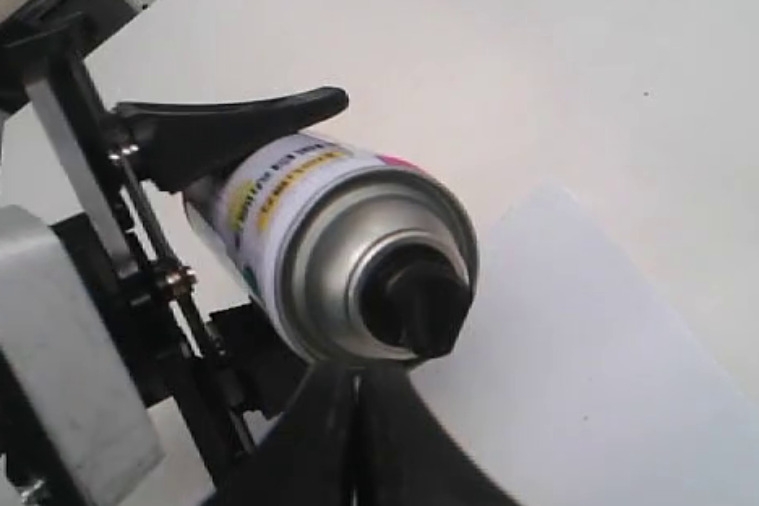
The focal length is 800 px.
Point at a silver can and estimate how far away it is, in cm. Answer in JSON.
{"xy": [315, 205], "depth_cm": 20.6}
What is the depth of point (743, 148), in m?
0.357
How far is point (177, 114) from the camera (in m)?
0.251
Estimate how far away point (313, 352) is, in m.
0.215
